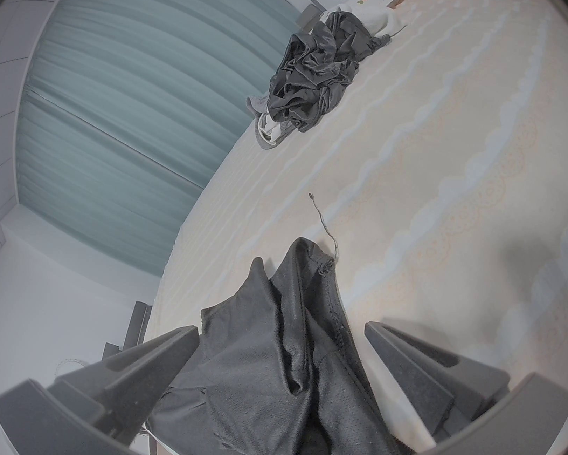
From the lens, point <396, 197> is about 0.124 m away.
Checking point <180, 232> against point <368, 375>, the one with less depth is point <368, 375>.
From the viewpoint of this photo, point <314, 360> is 0.101 m away.
